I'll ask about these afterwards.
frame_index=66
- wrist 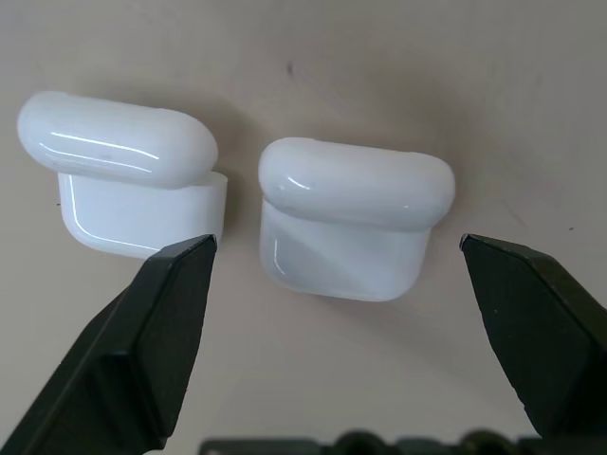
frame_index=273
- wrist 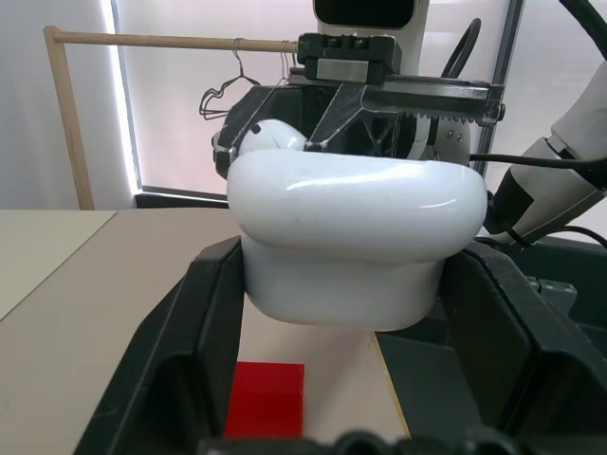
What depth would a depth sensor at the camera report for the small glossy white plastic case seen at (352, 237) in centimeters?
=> approx. 7.3 cm
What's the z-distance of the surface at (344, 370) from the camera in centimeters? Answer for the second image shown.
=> approx. 32.5 cm
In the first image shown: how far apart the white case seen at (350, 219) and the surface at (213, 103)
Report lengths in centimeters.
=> approx. 5.1 cm
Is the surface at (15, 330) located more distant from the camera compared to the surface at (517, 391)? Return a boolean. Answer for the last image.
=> true
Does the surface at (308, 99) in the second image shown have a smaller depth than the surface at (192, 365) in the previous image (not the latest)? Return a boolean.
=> false
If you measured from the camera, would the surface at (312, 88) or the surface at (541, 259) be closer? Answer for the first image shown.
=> the surface at (541, 259)
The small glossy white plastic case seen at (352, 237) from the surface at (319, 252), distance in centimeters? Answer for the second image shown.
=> approx. 0.9 cm
